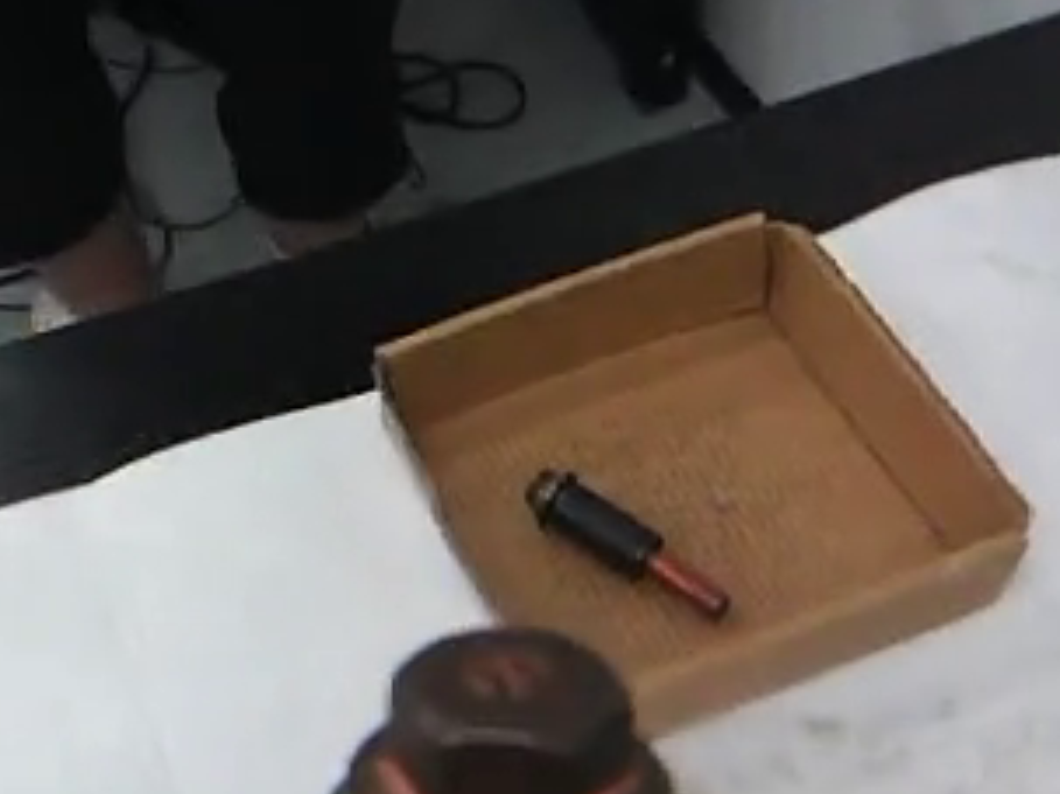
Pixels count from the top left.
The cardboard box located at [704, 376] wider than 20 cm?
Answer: no
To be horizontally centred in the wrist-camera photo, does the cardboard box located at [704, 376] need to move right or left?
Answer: left
